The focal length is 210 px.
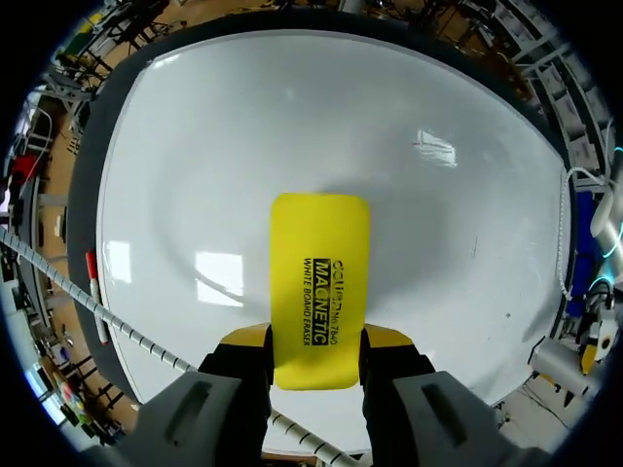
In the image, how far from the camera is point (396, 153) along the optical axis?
16.0cm

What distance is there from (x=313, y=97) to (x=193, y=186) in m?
0.135

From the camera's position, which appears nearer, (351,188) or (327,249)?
(327,249)

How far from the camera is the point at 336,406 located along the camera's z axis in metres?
0.172

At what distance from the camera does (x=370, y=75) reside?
0.155m

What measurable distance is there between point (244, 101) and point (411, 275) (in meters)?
0.222

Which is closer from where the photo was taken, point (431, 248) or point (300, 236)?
point (300, 236)

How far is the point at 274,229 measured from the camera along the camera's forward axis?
0.293 feet

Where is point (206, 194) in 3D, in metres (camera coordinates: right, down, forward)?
(-0.095, -0.038, 0.156)

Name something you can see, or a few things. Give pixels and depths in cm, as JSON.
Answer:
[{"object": "whiteboard", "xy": [293, 117], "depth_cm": 15.6}, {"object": "eraser", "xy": [320, 286], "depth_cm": 8.7}]

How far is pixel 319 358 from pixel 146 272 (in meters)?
0.192

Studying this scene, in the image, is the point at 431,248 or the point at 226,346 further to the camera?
the point at 431,248

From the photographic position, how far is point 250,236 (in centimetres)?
16.0

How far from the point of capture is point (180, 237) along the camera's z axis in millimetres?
157

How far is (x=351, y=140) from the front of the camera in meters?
0.159

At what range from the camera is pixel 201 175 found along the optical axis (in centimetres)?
15.5

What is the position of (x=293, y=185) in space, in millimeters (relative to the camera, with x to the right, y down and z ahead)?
(-18, -42, 159)

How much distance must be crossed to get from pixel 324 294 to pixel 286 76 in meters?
0.196
